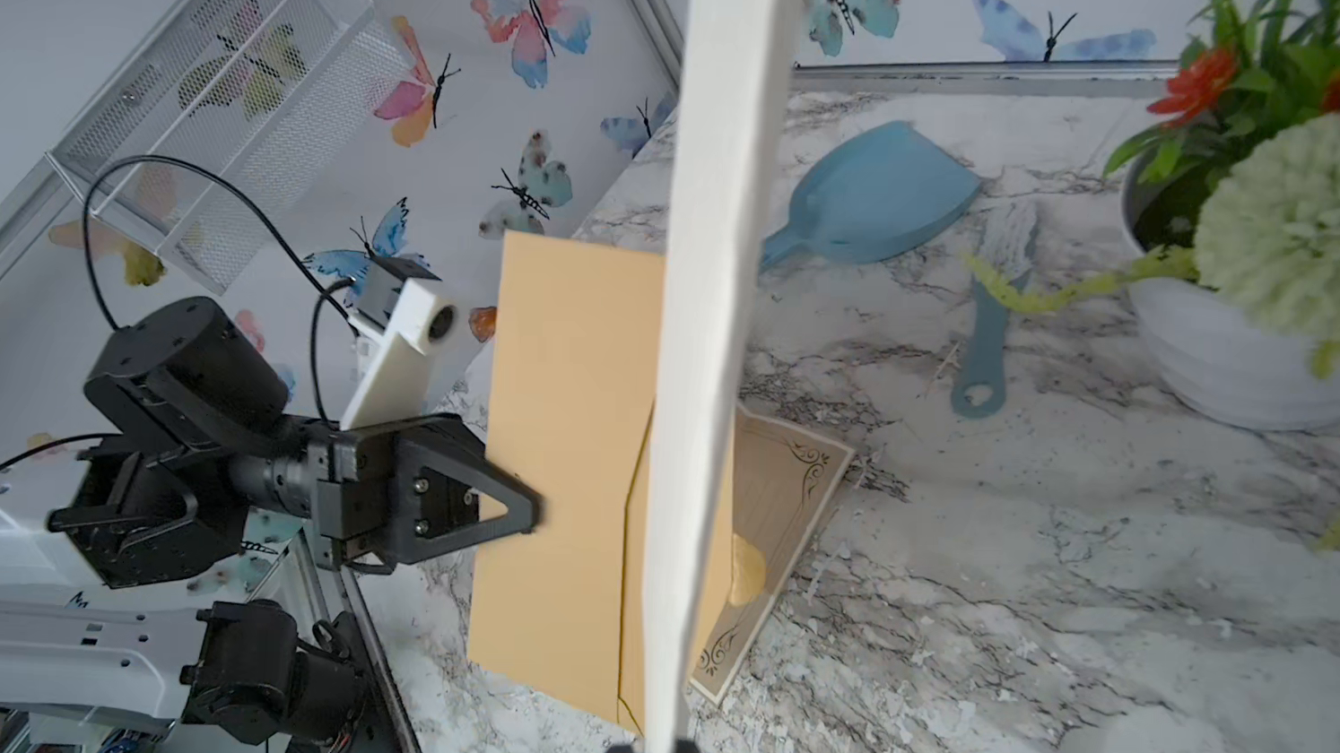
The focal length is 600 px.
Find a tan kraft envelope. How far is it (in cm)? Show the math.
Location: (554, 620)
Opposite edges: (554, 696), (576, 242)
Span in the image = sqrt((576 - 554)^2 + (696 - 242)^2) = 455 px
Real span: about 20.9 cm
Depth = focal length * real span / span in the image = 600 * 20.9 / 455 = 27.6 cm
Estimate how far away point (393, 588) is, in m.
0.625
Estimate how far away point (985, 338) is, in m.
0.407
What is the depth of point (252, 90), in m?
0.593
